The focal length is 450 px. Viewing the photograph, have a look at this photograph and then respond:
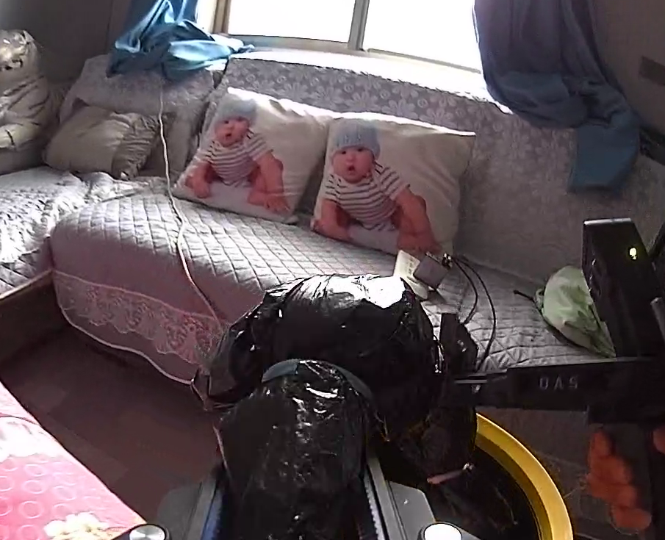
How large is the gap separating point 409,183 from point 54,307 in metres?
1.025

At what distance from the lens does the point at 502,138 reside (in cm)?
123.5

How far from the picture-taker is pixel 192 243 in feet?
3.053

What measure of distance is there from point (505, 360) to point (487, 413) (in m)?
0.096

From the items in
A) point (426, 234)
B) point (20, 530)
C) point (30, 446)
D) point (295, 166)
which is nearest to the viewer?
point (20, 530)

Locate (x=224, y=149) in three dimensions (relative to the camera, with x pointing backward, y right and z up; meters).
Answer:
(-1.252, -0.304, 0.354)

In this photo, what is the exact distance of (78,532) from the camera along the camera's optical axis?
19.6 centimetres

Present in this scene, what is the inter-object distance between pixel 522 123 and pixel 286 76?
769mm

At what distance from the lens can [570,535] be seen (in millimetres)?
277

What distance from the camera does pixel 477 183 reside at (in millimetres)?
1236

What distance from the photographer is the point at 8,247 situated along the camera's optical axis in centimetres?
90.9

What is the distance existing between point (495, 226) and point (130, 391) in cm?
109.1

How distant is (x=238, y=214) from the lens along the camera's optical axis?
3.993 ft

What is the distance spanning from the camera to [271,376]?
0.119 meters

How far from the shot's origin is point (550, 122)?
118.7 cm

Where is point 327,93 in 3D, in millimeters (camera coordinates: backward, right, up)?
(-1379, -9, 569)

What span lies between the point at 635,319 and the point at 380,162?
39.64 inches

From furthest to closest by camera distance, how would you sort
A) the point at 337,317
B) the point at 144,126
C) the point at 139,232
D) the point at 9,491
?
the point at 144,126
the point at 139,232
the point at 9,491
the point at 337,317

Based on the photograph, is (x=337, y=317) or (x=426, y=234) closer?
(x=337, y=317)

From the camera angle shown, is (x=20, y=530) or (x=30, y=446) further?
(x=30, y=446)

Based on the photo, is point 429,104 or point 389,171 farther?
point 429,104

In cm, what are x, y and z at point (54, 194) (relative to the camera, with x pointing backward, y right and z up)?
(-115.0, -81.2, 25.3)

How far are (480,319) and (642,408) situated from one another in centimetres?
70.0
